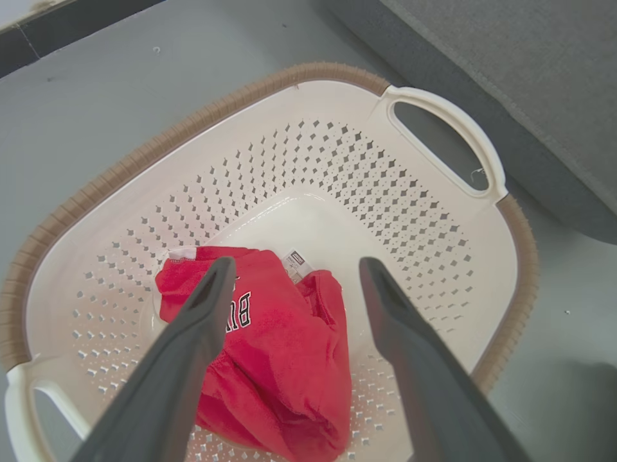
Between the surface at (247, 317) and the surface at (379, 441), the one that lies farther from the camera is the surface at (247, 317).
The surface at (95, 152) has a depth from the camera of thirty-three centimetres.
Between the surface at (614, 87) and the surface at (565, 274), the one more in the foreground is the surface at (614, 87).
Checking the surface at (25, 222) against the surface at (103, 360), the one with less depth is the surface at (103, 360).
